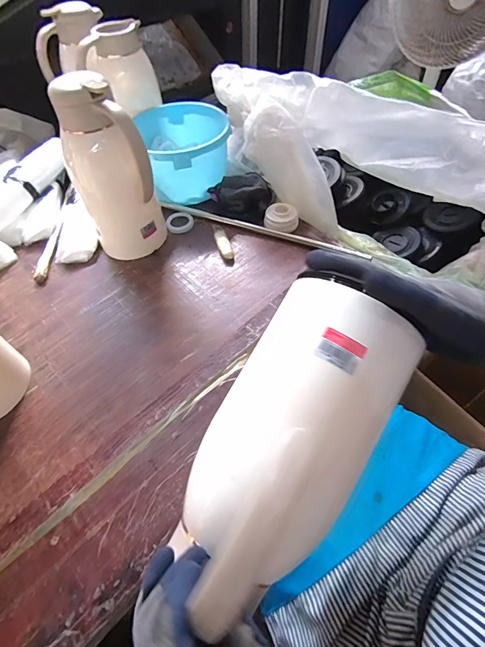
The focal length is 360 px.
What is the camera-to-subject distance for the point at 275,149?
26.38 inches

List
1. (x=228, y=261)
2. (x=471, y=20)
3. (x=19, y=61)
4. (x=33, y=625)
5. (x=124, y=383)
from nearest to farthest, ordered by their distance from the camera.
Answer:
(x=33, y=625), (x=124, y=383), (x=228, y=261), (x=471, y=20), (x=19, y=61)

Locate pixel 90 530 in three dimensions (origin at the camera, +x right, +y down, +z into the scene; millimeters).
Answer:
(-176, 240, 416)

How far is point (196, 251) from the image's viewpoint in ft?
2.282

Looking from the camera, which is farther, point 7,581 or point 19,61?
point 19,61

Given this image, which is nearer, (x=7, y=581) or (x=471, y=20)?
(x=7, y=581)

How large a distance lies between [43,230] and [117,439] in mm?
490

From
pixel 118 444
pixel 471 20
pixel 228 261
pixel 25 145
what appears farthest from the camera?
pixel 25 145

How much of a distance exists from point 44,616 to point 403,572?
0.387m

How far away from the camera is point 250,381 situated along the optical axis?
0.337 metres

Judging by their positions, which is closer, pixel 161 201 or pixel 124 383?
pixel 124 383

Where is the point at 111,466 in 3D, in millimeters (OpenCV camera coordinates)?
(-169, 184, 462)

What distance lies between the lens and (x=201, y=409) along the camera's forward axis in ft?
1.651

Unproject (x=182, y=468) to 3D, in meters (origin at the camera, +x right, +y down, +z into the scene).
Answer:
(-0.075, 0.182, 0.450)

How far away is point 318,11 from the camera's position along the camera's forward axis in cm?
184.0

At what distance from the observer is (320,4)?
180.9 cm

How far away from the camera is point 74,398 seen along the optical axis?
51.9 cm

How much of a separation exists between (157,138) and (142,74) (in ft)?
0.399

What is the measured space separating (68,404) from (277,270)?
0.403m

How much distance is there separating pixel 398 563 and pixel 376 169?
66.6cm

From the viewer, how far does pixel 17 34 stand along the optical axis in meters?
1.319

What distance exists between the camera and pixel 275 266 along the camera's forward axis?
658 millimetres

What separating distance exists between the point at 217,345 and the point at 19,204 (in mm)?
526
